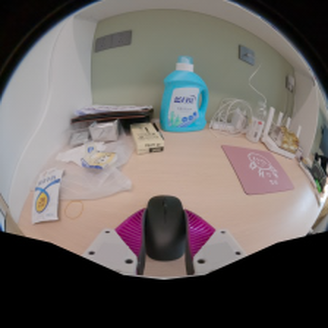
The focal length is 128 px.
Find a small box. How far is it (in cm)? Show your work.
Position in the image: (145, 138)
Opposite edges: (133, 139), (161, 135)
Span in the image = √((161 − 133)² + (139 − 135)²) = 28 px
Physical span ≈ 7.7 cm
Depth = focal length × physical span ÷ span in the image = 128 × 7.7 ÷ 28 = 35.2 cm
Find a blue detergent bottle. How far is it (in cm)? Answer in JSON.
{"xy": [183, 97], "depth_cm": 36.8}
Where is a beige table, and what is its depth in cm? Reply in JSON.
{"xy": [176, 169], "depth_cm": 29.1}
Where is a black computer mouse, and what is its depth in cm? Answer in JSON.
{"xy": [164, 227], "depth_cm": 11.8}
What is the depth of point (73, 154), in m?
0.29
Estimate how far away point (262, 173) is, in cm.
29.0
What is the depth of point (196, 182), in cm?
26.1
